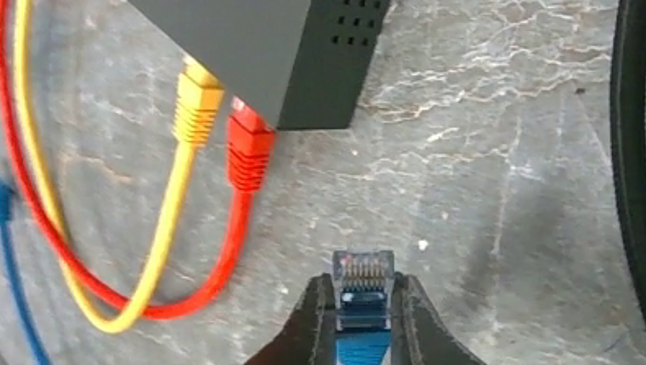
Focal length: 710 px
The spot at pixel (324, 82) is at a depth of 184 mm.
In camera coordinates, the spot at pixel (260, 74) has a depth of 186 mm.
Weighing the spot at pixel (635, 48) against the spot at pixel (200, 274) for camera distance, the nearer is the spot at pixel (635, 48).
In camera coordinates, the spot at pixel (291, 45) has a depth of 174 mm.
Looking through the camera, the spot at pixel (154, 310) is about 285 mm away.
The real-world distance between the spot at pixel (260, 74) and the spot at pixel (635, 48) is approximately 96 mm.
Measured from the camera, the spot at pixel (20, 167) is 336 mm away.
